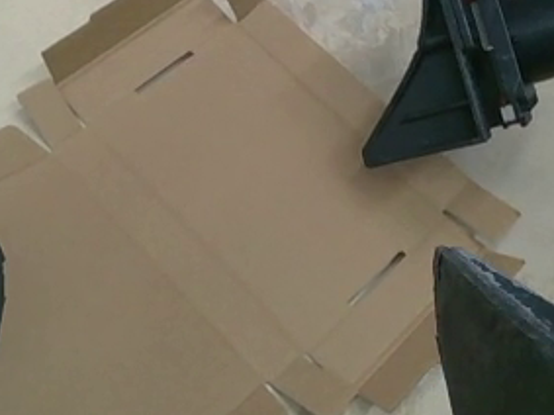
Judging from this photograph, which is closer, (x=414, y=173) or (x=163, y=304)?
(x=163, y=304)

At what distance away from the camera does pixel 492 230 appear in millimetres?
510

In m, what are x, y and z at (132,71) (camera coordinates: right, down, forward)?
(-0.099, -0.093, 0.513)

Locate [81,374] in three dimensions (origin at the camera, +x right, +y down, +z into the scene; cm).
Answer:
(-10.4, 8.8, 41.0)

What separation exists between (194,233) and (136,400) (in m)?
0.105

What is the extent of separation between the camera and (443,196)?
0.517 m

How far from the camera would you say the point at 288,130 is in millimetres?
504

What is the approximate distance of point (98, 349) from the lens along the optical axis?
0.419 metres

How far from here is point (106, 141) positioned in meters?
0.484

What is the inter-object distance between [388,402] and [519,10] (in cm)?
23.2

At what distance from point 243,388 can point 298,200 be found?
5.00 inches

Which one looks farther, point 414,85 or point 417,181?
point 417,181

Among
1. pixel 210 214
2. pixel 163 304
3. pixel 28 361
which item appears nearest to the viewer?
pixel 28 361

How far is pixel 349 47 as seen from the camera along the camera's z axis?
0.573m

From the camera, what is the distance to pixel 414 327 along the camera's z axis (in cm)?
46.9

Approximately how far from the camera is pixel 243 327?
17.48 inches

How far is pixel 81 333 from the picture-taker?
42.0 cm

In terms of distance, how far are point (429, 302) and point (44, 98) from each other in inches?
10.86

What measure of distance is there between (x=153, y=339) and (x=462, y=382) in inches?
12.50

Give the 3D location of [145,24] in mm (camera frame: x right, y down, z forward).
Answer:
(-92, -128, 523)

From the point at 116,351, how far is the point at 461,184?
25.1cm

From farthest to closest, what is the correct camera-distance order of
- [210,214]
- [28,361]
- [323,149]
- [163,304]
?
[323,149] > [210,214] > [163,304] > [28,361]

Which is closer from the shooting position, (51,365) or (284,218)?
(51,365)
